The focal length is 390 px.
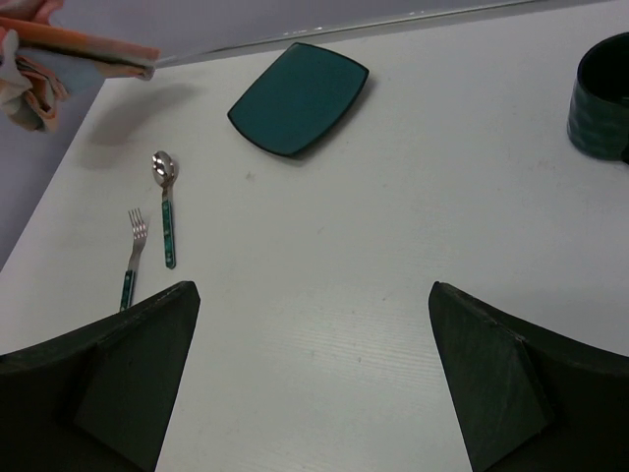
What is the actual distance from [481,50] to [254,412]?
525 millimetres

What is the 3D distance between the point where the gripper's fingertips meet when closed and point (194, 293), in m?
0.044

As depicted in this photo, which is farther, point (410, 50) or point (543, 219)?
point (410, 50)

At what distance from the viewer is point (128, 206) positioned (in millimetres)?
637

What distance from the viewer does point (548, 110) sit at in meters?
0.432

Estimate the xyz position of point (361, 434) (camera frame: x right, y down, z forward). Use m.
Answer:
(0.047, 0.188, 0.362)

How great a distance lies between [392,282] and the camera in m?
0.414

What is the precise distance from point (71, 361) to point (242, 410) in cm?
38.0

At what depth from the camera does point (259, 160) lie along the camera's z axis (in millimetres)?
568

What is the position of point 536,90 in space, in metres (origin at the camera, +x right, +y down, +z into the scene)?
(0.264, -0.168, 0.449)

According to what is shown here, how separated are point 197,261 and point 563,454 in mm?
503

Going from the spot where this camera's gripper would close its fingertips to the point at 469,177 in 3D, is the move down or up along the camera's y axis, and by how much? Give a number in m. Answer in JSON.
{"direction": "up", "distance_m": 0.085}

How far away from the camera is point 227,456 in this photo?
0.399 meters

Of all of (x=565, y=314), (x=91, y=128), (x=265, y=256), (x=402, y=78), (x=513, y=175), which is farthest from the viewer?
(x=91, y=128)

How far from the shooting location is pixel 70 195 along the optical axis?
715 mm

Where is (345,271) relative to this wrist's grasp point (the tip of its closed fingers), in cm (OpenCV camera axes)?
(3.9, 2.1, 29.0)

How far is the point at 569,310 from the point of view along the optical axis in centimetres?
34.2

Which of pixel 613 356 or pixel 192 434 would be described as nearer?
pixel 613 356

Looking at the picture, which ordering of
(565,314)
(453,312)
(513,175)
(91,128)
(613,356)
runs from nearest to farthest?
(613,356), (453,312), (565,314), (513,175), (91,128)

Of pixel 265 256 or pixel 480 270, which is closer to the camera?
pixel 480 270

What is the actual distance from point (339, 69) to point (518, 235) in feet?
1.114

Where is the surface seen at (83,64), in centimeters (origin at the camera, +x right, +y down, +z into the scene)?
(-35.5, -26.4, 59.5)

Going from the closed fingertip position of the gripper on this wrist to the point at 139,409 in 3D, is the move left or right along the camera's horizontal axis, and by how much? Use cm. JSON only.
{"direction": "left", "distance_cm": 4.5}

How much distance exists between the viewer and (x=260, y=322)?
1.484 feet

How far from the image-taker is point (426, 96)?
0.505m

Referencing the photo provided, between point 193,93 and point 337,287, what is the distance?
0.486 meters

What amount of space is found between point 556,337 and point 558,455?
0.085 feet
